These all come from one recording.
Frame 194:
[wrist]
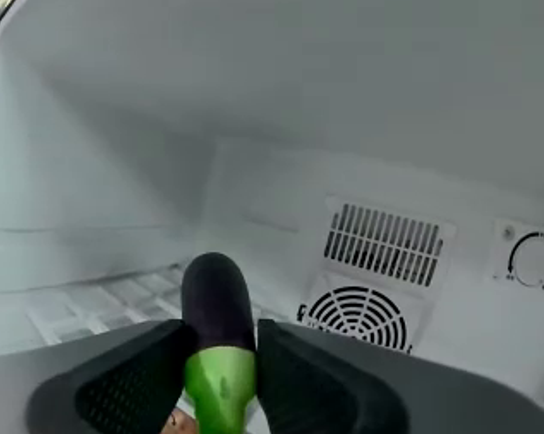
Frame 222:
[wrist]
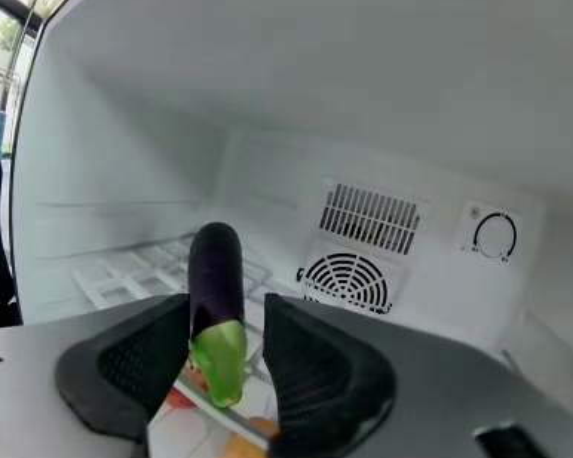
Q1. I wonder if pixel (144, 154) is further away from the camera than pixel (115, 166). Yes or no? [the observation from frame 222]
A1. yes

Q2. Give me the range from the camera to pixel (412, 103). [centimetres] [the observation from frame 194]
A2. 9.5 cm

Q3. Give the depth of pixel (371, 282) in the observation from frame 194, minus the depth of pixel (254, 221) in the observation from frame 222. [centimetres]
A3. -4.7 cm

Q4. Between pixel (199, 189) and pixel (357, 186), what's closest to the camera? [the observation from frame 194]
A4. pixel (357, 186)

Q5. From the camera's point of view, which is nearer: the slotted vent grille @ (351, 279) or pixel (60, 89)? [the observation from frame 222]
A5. pixel (60, 89)

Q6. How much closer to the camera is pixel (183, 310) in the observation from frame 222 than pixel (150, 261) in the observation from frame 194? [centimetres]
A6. 12.5 cm

